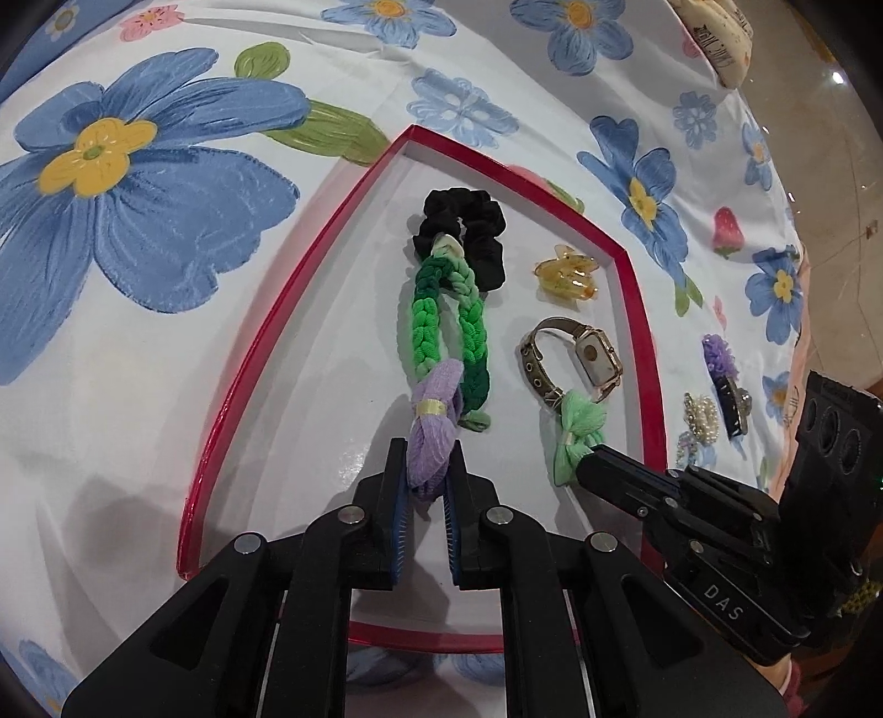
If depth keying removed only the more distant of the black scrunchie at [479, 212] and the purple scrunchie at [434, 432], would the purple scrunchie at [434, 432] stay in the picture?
yes
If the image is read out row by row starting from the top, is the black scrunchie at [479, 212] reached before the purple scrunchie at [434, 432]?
yes
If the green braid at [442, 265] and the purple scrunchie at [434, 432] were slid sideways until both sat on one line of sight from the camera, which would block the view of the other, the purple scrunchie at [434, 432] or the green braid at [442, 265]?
the purple scrunchie
